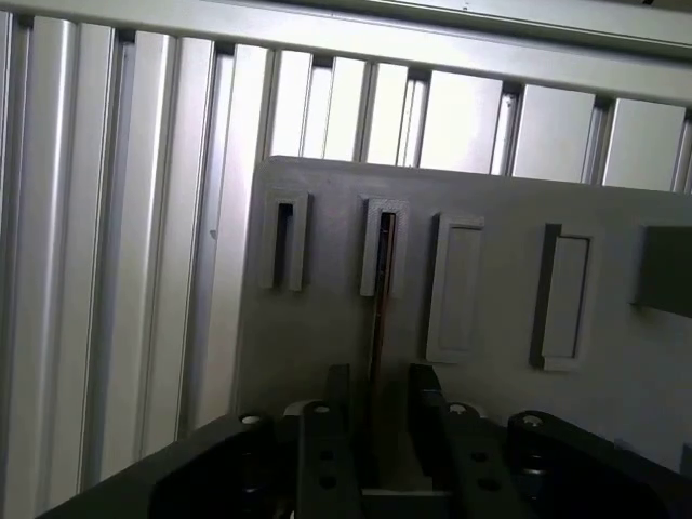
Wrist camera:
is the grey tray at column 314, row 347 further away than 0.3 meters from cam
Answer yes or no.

No

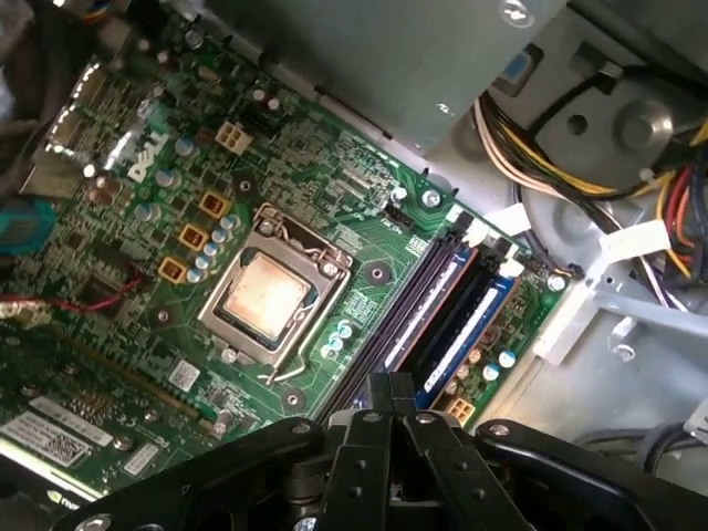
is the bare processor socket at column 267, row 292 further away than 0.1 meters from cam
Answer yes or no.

Yes

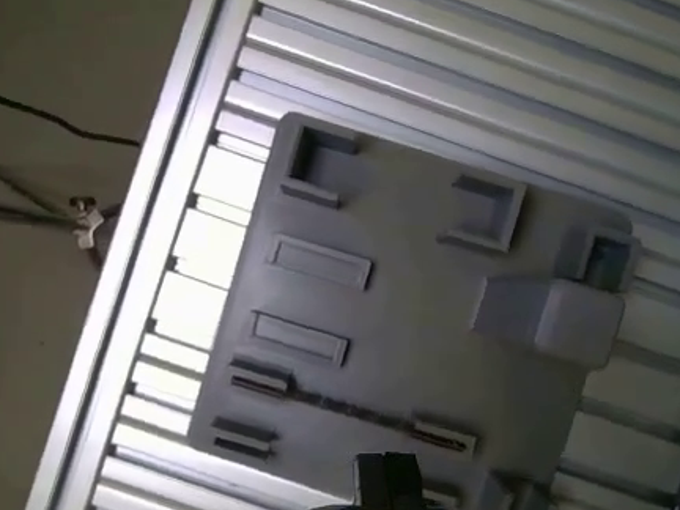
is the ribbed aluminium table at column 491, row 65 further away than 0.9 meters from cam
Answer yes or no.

No

